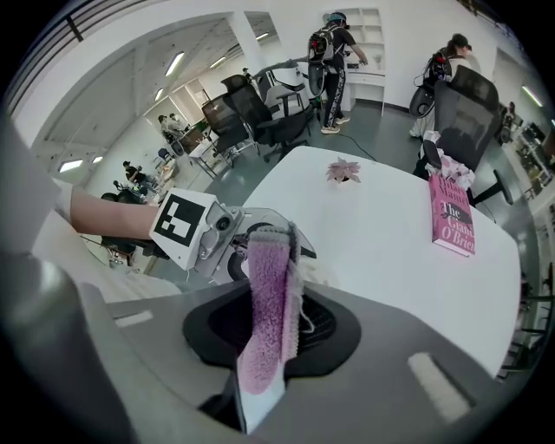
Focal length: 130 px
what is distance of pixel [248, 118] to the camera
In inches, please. 47.3
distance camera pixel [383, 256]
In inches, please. 10.2
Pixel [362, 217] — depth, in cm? 32.2
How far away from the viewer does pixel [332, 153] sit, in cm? 46.5
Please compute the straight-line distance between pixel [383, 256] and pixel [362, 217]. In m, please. 0.117
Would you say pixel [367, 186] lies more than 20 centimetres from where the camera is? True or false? True.
